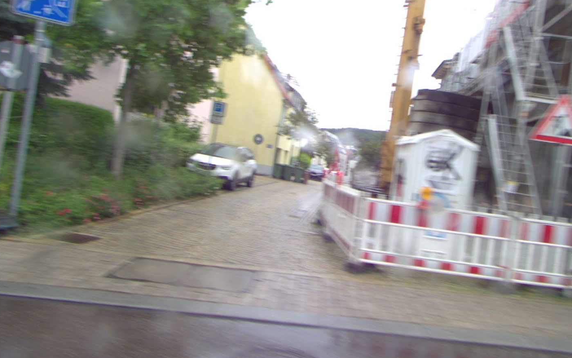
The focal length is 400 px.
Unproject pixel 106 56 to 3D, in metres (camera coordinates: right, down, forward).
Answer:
(-3.31, -2.19, 7.85)

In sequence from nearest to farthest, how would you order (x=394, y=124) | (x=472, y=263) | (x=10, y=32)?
(x=472, y=263) < (x=10, y=32) < (x=394, y=124)

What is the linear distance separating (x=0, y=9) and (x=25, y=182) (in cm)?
327

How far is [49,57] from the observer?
11.1 meters

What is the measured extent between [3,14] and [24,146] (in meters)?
2.23

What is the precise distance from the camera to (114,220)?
735 cm

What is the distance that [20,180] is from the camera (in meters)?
6.17

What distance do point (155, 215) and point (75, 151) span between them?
232cm

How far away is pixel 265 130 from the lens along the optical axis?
1207 inches

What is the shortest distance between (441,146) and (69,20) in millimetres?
5781

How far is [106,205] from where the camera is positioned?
708cm

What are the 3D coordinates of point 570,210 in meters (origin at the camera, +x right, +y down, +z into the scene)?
(6.19, 0.66, 8.16)

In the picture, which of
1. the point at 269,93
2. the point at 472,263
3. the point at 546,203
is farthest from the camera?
the point at 269,93

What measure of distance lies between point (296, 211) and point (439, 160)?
6491mm

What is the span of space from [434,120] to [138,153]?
7886mm

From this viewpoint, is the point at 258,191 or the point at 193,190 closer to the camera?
the point at 193,190

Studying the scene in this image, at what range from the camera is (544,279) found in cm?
536

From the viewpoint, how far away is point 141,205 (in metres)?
8.68

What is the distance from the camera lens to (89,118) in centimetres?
1419

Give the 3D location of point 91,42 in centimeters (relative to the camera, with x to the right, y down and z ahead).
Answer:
(-353, -240, 775)

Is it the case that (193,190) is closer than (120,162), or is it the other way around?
(120,162)

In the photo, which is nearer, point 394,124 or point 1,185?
point 1,185

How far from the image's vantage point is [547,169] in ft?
31.4
